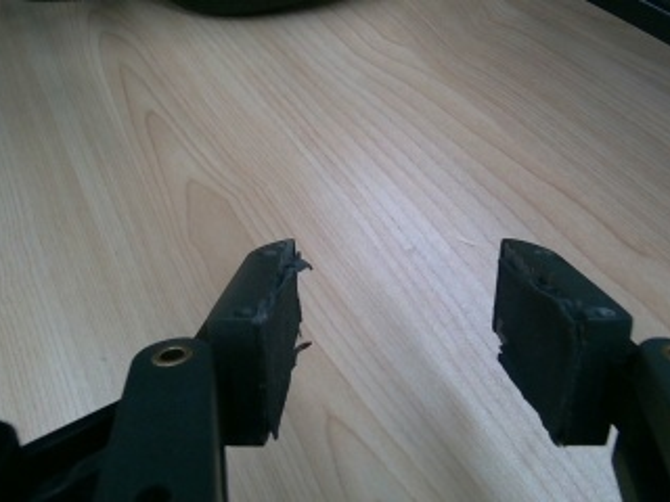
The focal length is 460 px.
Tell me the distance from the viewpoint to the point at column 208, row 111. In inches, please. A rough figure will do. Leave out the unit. 9
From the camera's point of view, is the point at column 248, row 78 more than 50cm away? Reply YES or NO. NO
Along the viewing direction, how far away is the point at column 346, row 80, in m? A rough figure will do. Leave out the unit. 0.23
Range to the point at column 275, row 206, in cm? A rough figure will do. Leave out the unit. 20
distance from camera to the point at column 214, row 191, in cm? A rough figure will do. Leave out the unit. 21
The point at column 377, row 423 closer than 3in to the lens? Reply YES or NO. NO
